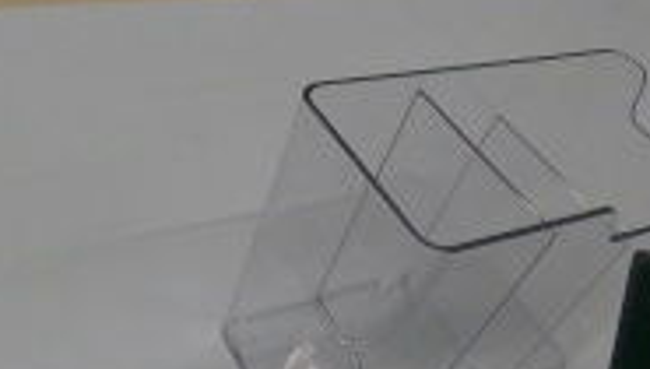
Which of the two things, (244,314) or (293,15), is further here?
(293,15)

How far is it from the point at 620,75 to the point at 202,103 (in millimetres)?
174

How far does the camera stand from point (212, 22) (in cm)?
40.7

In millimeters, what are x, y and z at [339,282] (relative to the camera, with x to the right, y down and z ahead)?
(3, 26, 199)

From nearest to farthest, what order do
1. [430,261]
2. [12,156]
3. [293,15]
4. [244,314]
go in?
[430,261]
[244,314]
[12,156]
[293,15]

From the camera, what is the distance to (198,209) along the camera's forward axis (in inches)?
11.92

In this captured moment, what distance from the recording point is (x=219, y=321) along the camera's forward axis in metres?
0.265

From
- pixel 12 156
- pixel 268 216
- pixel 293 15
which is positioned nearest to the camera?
pixel 268 216

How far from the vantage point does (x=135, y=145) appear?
31.9cm

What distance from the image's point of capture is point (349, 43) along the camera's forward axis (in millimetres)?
430

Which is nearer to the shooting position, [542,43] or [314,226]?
[314,226]

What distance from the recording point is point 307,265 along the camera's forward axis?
0.210 m

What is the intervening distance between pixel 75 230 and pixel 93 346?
52 millimetres

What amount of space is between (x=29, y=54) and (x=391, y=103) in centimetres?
19.6

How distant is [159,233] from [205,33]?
14.6 centimetres

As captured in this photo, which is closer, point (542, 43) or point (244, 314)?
point (244, 314)

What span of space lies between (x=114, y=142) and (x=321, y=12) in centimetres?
17.4

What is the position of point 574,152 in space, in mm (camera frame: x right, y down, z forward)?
(84, -10, 279)

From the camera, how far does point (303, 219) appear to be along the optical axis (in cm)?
20.8

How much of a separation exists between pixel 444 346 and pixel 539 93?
0.094 meters

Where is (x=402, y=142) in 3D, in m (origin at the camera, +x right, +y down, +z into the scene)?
(0.022, -0.012, 0.235)

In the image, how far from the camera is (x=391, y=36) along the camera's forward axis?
0.450 metres

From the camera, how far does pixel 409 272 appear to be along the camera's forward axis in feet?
0.576
